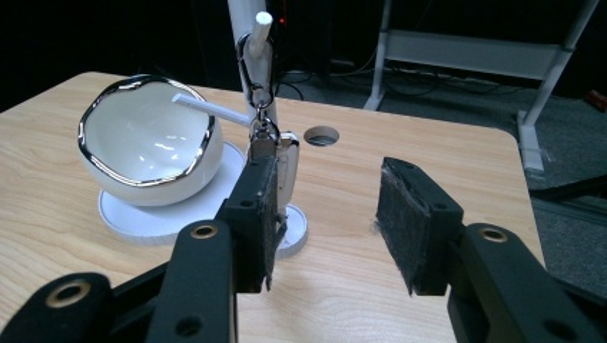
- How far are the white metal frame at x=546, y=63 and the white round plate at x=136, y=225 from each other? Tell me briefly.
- Somewhere around 1698 mm.
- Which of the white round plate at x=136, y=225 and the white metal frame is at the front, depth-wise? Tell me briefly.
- Should be the white round plate.
